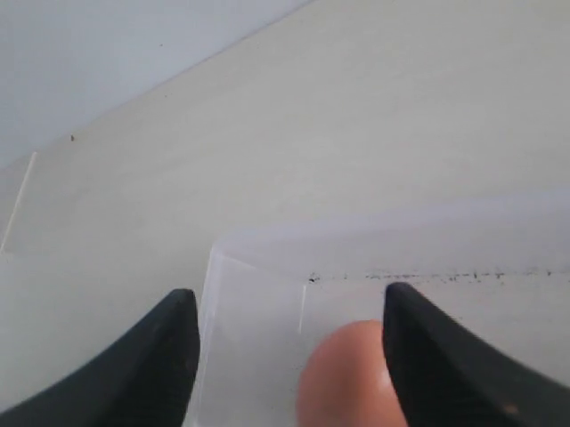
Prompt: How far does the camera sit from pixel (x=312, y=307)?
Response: around 23.0 cm

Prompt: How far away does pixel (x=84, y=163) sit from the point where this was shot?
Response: around 48.7 cm

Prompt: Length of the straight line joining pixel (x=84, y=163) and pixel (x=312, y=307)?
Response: around 36.0 cm

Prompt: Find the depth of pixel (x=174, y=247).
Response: around 32.6 cm

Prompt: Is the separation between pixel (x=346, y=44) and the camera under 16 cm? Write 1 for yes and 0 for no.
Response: 0

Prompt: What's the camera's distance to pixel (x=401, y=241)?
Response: around 20.4 cm

